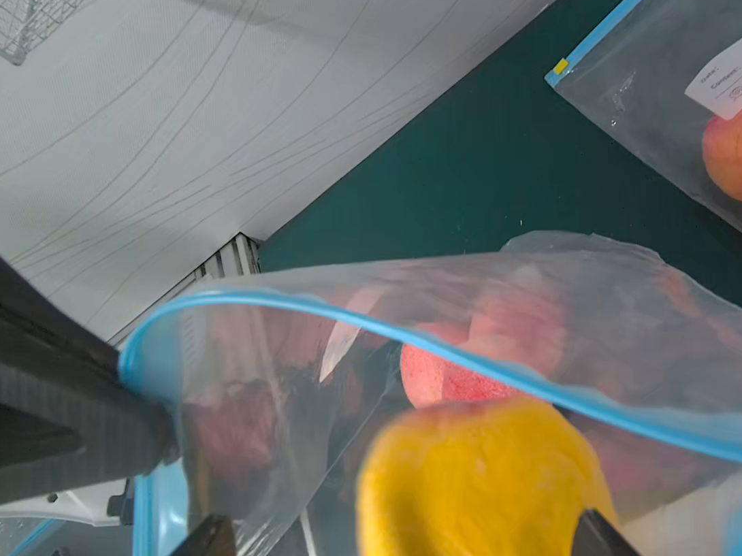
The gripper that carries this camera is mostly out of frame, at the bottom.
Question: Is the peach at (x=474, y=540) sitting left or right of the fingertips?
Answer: Aligning the TCP with the peach at (x=474, y=540) requires a shift to the right.

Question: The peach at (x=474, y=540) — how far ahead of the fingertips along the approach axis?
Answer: Projected onto the approach axis, the distance from the fingertips to the peach at (x=474, y=540) comes to 1.0 centimetres.

